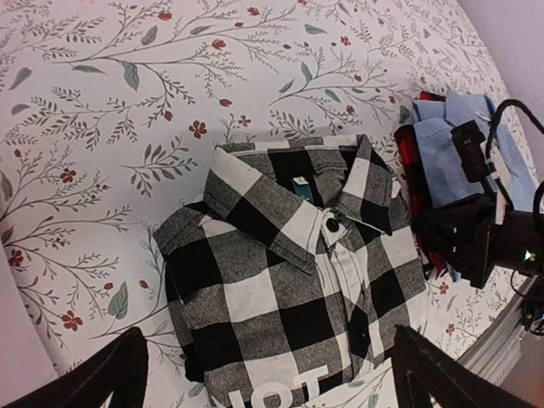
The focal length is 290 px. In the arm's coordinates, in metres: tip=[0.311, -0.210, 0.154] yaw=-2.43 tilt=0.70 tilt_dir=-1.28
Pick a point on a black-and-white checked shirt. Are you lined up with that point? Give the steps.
Black-and-white checked shirt: at (289, 280)
Spot straight below the gripper: (220, 299)
Gap right in the image ≈ 0.050 m
Gap up in the image ≈ 0.012 m
Image right, in the arm's axes = (cos(yaw), sin(yaw)) = (cos(-2.43), sin(-2.43)) = (-0.757, -0.653)
Image up, in the arm's axes = (-sin(yaw), cos(yaw)) = (0.653, -0.757)
Move = gap right × image right + gap up × image up = 0.050 × (-0.757, -0.653) + 0.012 × (0.653, -0.757) = (-0.030, -0.042) m
Goal = tip + move = (0.311, -0.210) + (-0.030, -0.042) = (0.281, -0.252) m
Length of the move = √((-0.030)² + (-0.042)²) = 0.052 m
Lined up (within 0.02 m)? 0.052 ≥ 0.02, so no
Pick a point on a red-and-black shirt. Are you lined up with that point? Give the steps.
Red-and-black shirt: at (414, 161)
Spot straight below the gripper: (220, 299)
Gap right in the image ≈ 0.222 m
Gap up in the image ≈ 0.133 m
Image right, in the arm's axes = (cos(yaw), sin(yaw)) = (cos(-2.43), sin(-2.43)) = (-0.757, -0.653)
Image up, in the arm's axes = (-sin(yaw), cos(yaw)) = (0.653, -0.757)
Move = gap right × image right + gap up × image up = 0.222 × (-0.757, -0.653) + 0.133 × (0.653, -0.757) = (-0.081, -0.246) m
Goal = tip + move = (0.311, -0.210) + (-0.081, -0.246) = (0.230, -0.456) m
Length of the move = √((-0.081)² + (-0.246)²) = 0.259 m
Lined up (within 0.02 m)? 0.259 ≥ 0.02, so no
